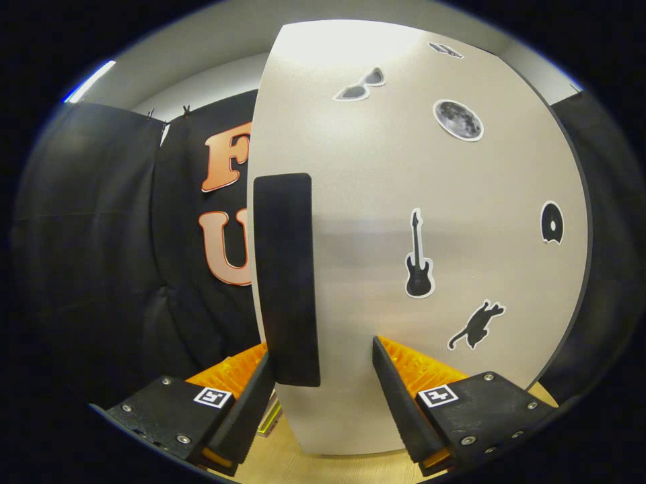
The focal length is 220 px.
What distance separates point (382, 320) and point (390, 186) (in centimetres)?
11.1

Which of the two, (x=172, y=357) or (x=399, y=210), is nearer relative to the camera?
(x=399, y=210)

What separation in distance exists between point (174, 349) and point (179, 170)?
0.867 meters

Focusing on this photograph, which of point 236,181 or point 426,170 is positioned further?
point 236,181

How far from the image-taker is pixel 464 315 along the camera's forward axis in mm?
142

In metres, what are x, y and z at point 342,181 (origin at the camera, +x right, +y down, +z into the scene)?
(0.014, -0.048, 0.148)

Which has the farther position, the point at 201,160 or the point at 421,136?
the point at 201,160

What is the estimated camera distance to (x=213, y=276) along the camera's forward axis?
29.13 inches

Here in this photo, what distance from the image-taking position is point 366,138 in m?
0.146

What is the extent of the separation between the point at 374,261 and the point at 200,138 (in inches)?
34.96

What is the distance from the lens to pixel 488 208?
13.9 centimetres

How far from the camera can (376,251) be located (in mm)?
147

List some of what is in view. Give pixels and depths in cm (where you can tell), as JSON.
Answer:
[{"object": "cat", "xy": [477, 325]}, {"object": "moon", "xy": [458, 121]}, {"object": "small dark disc", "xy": [552, 223]}, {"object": "guitar", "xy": [414, 259], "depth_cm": 14.5}, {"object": "shoe cabinet door", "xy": [362, 202], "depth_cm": 14.7}]

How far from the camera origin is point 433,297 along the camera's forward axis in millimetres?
144

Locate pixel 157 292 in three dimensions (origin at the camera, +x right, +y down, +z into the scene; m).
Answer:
(-0.675, 0.223, 0.687)

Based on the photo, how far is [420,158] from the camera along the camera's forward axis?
0.143 meters

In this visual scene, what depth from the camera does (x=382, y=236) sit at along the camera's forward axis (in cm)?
14.7

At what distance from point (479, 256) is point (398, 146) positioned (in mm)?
115
